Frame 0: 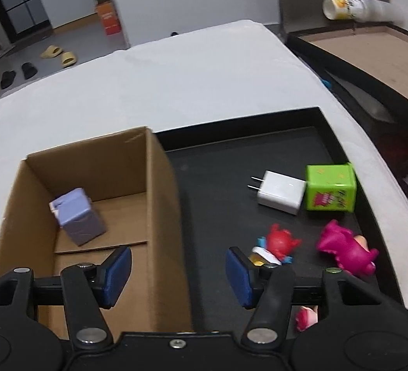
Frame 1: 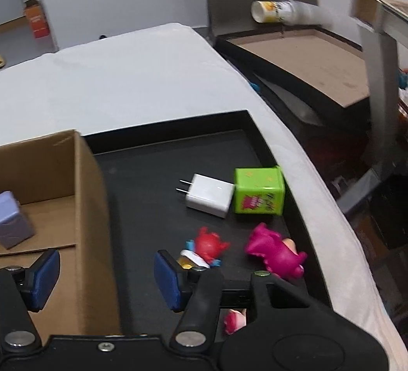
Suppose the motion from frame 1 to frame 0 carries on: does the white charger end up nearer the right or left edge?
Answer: right
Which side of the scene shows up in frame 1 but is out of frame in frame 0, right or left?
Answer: right
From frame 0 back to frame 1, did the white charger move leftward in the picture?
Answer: yes
